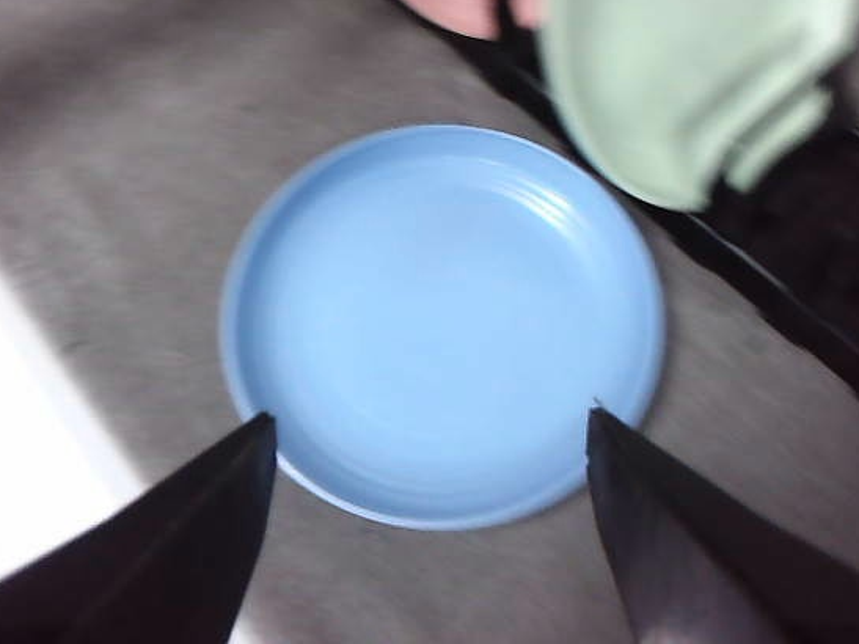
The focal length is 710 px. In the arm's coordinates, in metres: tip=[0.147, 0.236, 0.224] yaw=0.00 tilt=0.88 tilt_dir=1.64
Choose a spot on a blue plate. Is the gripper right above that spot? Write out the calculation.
Blue plate: pixel (442, 291)
Going straight down, the gripper lands at: (461, 568)
Offset right in the picture ~ -0.008 m
Offset up in the picture ~ 0.125 m
Picture right, in the arm's axes = (cos(yaw), sin(yaw)) = (cos(0.00), sin(0.00)) = (1.000, 0.000)
Picture up, in the arm's axes = (-sin(yaw), cos(yaw)) = (0.000, 1.000)
Move = offset right * picture right + offset up * picture up = -0.008 * (1.000, 0.000) + 0.125 * (0.000, 1.000) = (-0.008, 0.125) m
Goal = tip + move = (0.147, 0.236) + (-0.008, 0.125) = (0.139, 0.361) m
Length of the move = sqrt((-0.008)**2 + 0.125**2) = 0.125 m
Lined up (within 0.02 m)? 0.125 >= 0.02, so no
